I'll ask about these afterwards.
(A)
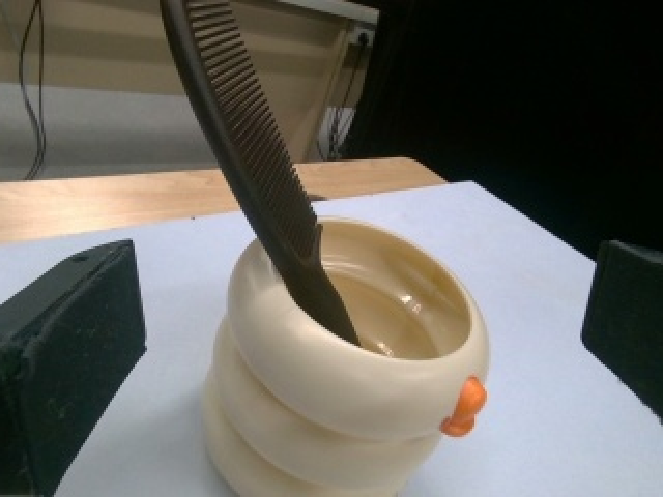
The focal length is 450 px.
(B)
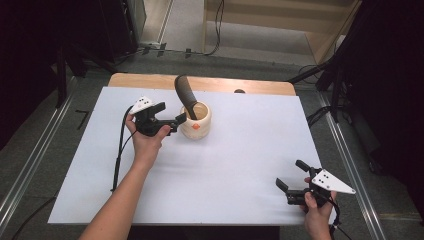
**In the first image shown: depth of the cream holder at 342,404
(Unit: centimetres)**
13.8

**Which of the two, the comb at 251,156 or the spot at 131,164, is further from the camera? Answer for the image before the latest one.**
spot at 131,164

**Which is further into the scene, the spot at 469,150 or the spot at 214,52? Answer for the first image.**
spot at 469,150

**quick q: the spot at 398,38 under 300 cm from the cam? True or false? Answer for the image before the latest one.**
True.

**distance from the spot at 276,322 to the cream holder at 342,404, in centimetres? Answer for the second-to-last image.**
3.2

